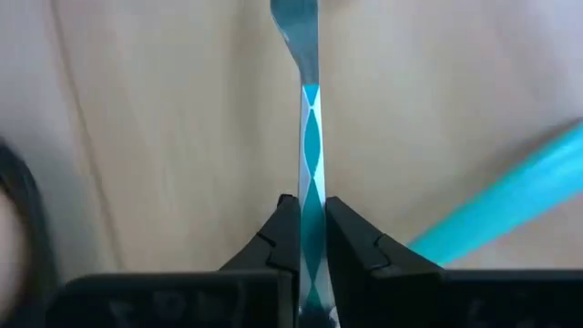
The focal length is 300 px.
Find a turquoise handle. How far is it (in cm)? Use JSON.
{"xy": [543, 181], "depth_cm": 11.0}
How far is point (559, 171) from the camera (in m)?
0.109
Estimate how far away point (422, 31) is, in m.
0.132
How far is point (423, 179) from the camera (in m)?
0.126
